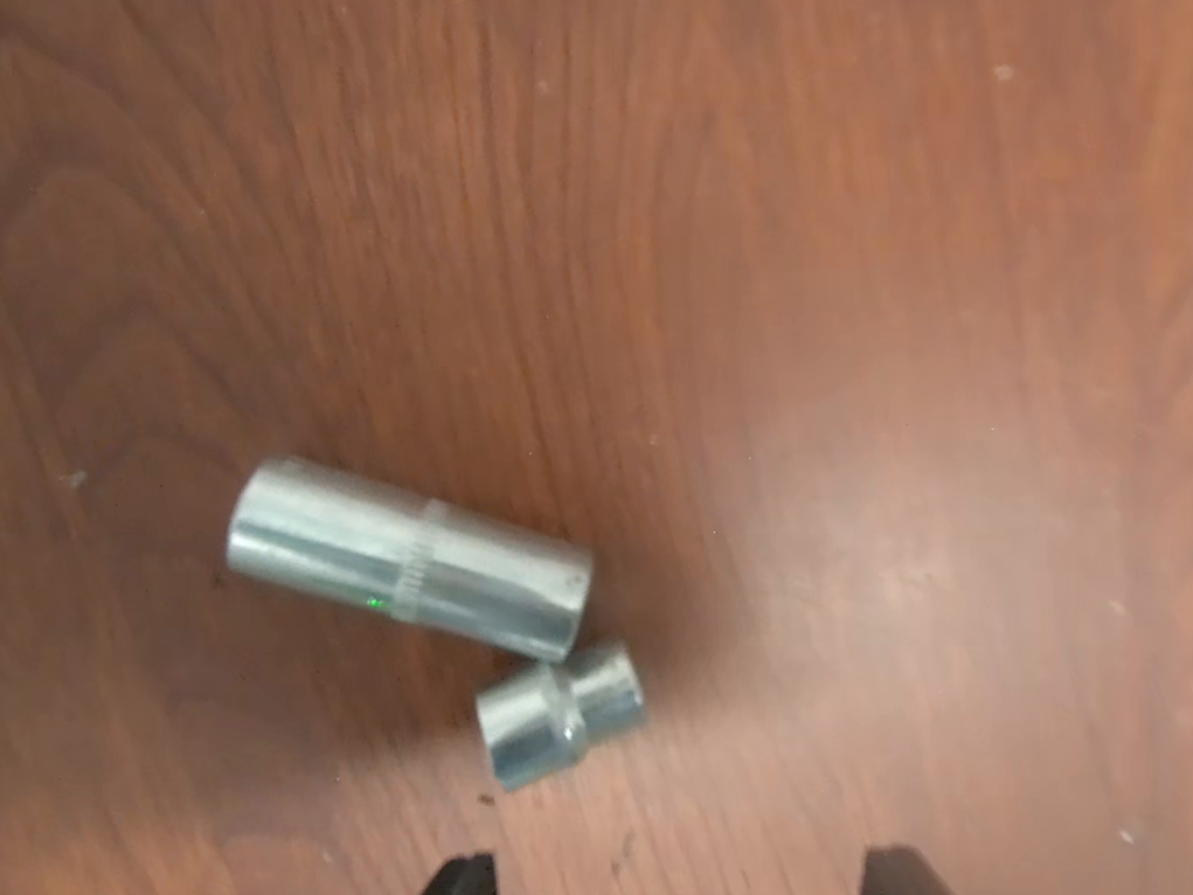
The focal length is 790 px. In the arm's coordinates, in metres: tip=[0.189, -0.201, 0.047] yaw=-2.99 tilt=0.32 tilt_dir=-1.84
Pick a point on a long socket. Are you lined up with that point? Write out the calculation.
Long socket: at (408, 576)
Where the gripper would land: (656, 706)
Error right in the image: about -0.035 m
Error up in the image: about 0.029 m
Image right, in the arm's axes = (cos(yaw), sin(yaw)) = (cos(-2.99), sin(-2.99)) = (-0.989, -0.151)
Image up, in the arm's axes = (-sin(yaw), cos(yaw)) = (0.151, -0.989)
Move = error right * image right + error up * image up = -0.035 * (-0.989, -0.151) + 0.029 * (0.151, -0.989) = (0.039, -0.023) m
Goal = tip + move = (0.189, -0.201) + (0.039, -0.023) = (0.228, -0.224) m
Distance to move = sqrt(0.039^2 + (-0.023)^2) = 0.045 m
Lined up (within 0.02 m)? 0.045 >= 0.02, so no
